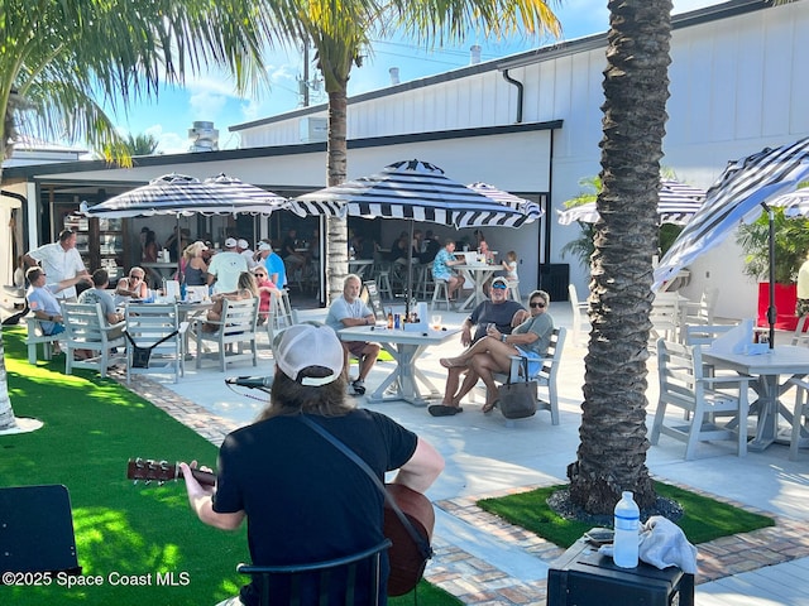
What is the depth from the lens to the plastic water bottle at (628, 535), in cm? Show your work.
Edge pixels: (628, 491), (625, 569)
Physical size across the view ≈ 26.8 cm
Size in the image = √((628 − 625)² + (569 − 491)²) = 78 px
Focal length ≈ 860 px
Distance from the camera = focal length × physical size ÷ size in the image = 860 × 26.8 ÷ 78 = 295.5 cm
